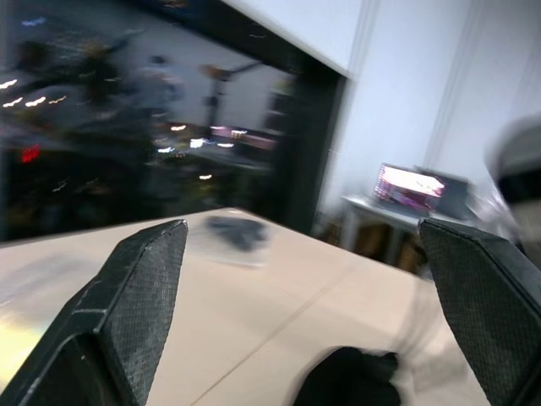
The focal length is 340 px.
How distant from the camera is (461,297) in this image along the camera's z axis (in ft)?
0.252

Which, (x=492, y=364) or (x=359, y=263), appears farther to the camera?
(x=359, y=263)

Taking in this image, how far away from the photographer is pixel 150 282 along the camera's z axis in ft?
0.241

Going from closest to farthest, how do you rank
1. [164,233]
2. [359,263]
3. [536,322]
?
[536,322], [164,233], [359,263]

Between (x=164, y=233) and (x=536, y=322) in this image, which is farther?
(x=164, y=233)

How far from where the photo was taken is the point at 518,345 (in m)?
0.061

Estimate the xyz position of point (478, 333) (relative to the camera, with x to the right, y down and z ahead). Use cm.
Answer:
(4.6, 2.9, 7.1)

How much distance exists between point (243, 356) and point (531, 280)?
0.348m

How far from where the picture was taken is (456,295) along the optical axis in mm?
79

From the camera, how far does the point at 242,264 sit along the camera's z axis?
580mm

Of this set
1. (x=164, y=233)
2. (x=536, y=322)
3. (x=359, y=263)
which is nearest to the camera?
(x=536, y=322)

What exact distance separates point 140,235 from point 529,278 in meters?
0.085

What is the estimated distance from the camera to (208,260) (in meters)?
0.565

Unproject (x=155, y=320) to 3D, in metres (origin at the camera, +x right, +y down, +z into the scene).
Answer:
(-0.026, 0.027, 0.076)

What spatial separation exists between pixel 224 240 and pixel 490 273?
60.5 centimetres

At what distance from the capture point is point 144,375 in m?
0.069

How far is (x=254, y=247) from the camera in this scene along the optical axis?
662mm

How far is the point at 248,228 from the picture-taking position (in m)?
0.731

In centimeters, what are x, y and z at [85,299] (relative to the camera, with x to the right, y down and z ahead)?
(-3.4, 1.8, 6.1)

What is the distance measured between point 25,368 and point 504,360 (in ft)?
0.282
